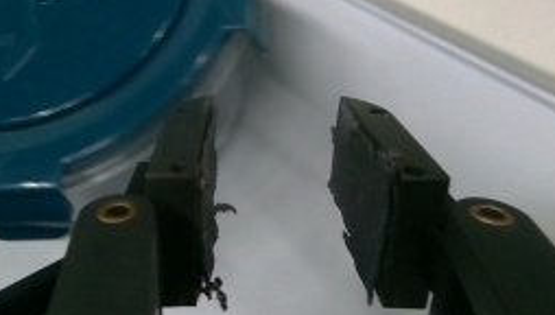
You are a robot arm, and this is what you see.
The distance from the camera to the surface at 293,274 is 17.5 centimeters.
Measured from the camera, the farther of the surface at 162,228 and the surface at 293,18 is the surface at 293,18.
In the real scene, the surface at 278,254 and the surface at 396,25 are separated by 11.8 centimeters, point to point.
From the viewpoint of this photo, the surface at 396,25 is 22.1 centimeters away.
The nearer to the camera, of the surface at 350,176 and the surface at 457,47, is the surface at 350,176.
